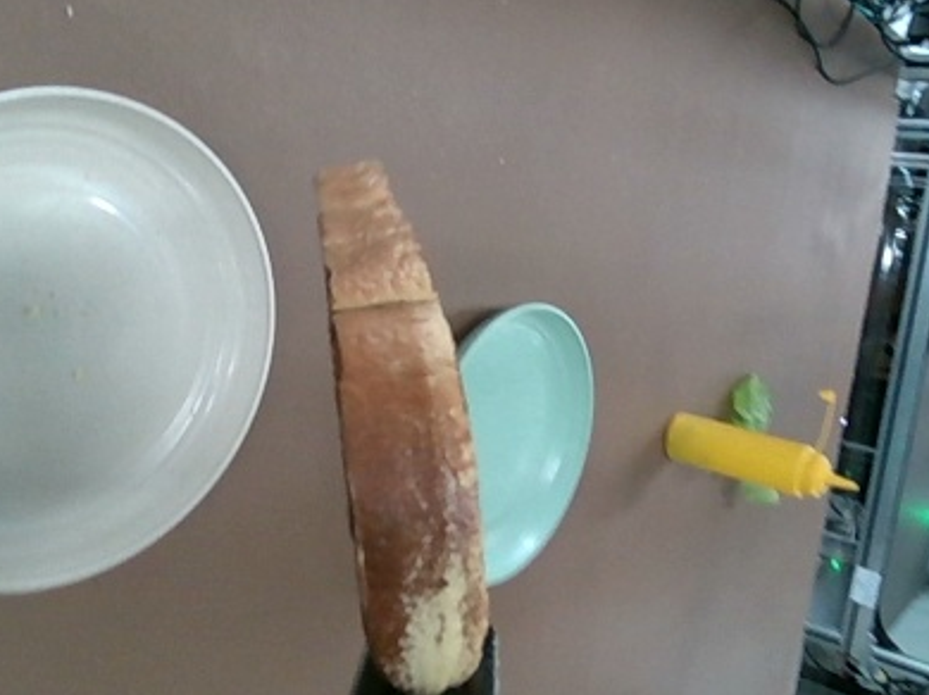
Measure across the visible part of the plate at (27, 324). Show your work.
True size ≈ 19.8 cm
Opposite edges: (23, 89), (23, 589)
Size in the image = 589 - 89 = 500 px
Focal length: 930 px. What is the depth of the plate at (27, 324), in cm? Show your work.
Distance from the camera = focal length · true size / size in the image = 930 · 19.8 / 500 = 36.8 cm
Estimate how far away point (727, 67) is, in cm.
88.5
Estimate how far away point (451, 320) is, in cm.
60.4
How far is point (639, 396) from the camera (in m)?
0.86
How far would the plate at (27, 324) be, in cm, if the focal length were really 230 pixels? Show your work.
Distance from the camera = focal length · true size / size in the image = 230 · 19.8 / 500 = 9.1 cm
